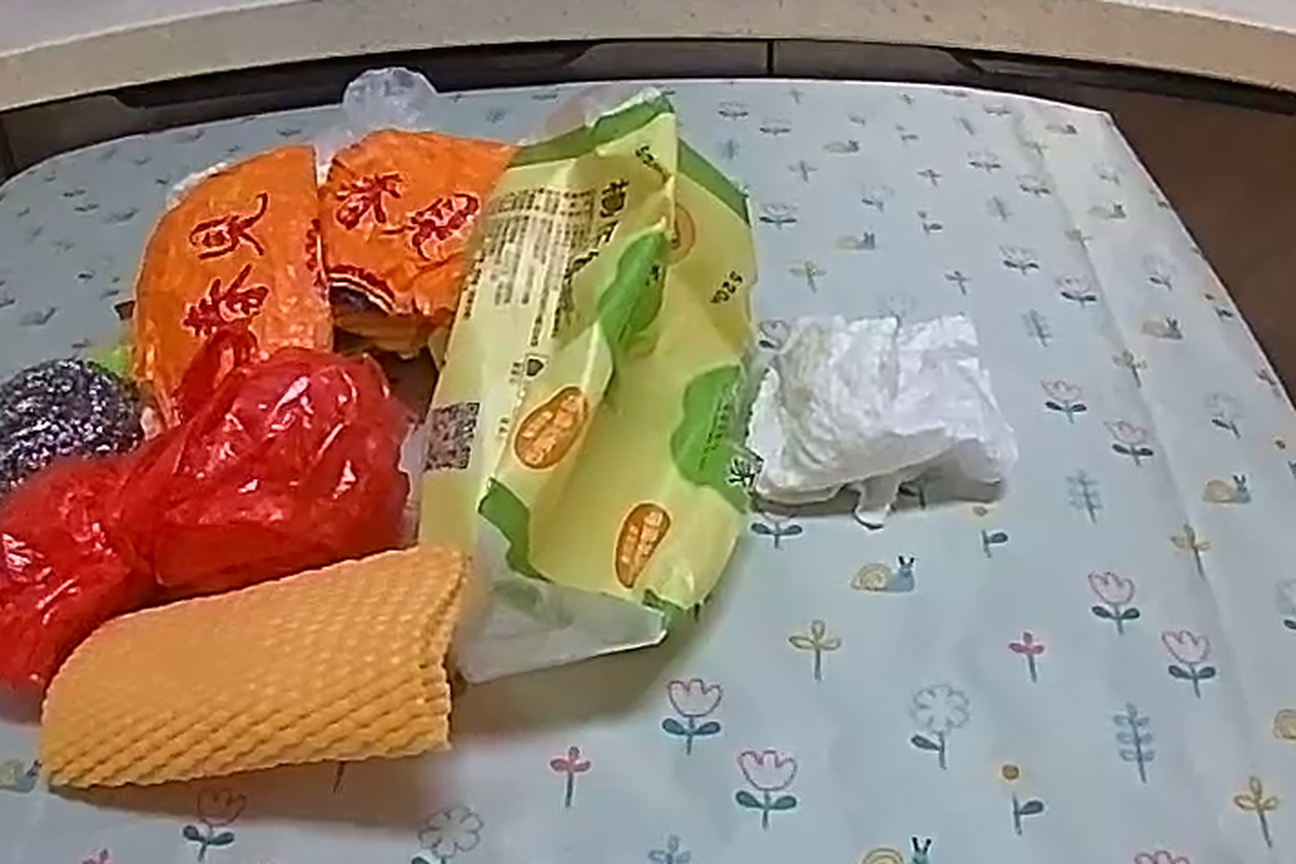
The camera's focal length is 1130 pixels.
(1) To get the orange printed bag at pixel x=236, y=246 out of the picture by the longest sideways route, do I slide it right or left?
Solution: right
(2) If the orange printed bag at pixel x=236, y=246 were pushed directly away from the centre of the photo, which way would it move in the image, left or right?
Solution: left
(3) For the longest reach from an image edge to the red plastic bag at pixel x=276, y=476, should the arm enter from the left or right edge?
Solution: right
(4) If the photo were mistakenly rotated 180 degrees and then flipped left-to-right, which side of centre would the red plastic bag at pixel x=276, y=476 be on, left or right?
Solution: left
